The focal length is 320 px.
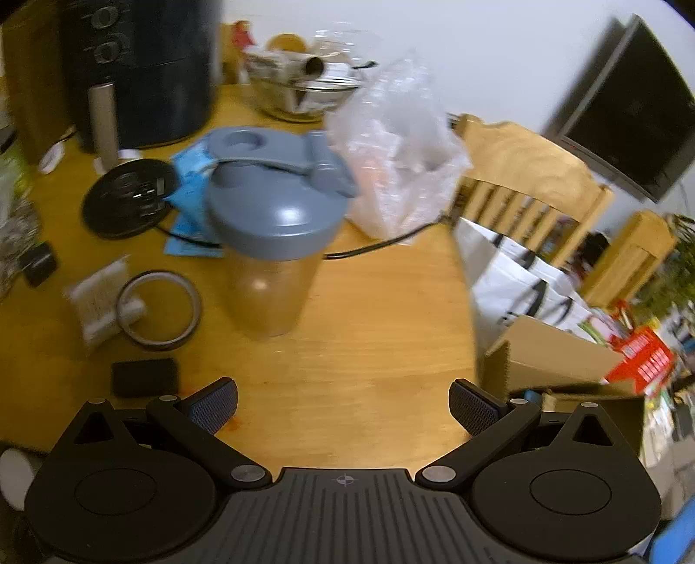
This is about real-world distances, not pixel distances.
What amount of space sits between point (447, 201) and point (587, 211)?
0.429m

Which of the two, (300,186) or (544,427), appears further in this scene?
(300,186)

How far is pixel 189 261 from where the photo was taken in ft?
1.107

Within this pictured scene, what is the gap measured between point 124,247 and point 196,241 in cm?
9.9

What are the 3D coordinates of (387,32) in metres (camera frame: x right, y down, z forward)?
(0.105, -0.652, 0.580)

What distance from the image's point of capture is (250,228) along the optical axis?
166mm

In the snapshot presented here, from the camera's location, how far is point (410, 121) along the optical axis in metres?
0.395

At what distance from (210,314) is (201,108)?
0.346 meters

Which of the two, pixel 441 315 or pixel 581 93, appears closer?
pixel 441 315

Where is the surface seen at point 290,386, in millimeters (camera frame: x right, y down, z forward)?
(-50, 80, 300)

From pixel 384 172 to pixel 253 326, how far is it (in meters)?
0.212

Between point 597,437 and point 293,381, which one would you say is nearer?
point 597,437

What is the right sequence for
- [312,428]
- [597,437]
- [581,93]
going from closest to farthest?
1. [597,437]
2. [312,428]
3. [581,93]

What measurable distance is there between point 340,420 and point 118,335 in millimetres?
242

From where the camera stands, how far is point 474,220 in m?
0.584

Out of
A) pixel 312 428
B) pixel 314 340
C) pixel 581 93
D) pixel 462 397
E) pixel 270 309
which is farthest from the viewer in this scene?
pixel 581 93

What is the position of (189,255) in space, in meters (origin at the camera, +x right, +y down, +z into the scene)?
(-0.174, -0.053, 0.337)

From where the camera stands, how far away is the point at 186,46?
0.298 m

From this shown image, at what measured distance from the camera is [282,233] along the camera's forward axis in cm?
17.0

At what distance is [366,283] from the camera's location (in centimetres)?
37.9

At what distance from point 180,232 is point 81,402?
0.223 m

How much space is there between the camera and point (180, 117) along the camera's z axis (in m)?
0.393

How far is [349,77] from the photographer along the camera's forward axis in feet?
1.435
